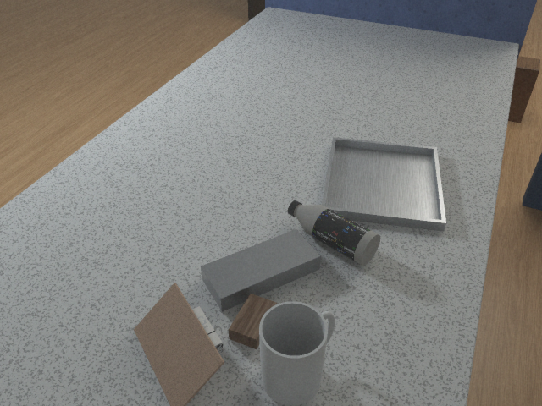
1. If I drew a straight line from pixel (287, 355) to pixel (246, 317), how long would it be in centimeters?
around 17 cm
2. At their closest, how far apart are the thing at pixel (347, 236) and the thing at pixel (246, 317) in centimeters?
around 16 cm
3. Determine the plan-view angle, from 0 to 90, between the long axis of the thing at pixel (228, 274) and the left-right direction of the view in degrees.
around 29°
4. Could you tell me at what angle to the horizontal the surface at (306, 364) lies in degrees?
around 90°
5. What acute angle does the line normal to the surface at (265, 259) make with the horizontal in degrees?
around 90°
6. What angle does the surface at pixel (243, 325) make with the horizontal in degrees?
around 0°
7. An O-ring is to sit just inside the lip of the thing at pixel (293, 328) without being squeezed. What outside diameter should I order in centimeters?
around 8 cm
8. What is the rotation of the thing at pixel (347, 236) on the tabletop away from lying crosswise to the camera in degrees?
around 41°
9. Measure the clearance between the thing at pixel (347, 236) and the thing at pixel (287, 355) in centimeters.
around 17 cm
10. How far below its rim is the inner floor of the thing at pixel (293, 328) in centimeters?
around 11 cm
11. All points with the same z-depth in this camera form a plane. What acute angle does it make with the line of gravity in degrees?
around 40°
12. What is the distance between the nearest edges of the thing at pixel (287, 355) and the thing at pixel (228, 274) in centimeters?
around 11 cm
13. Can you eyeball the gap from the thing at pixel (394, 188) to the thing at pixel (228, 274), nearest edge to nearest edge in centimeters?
around 9 cm
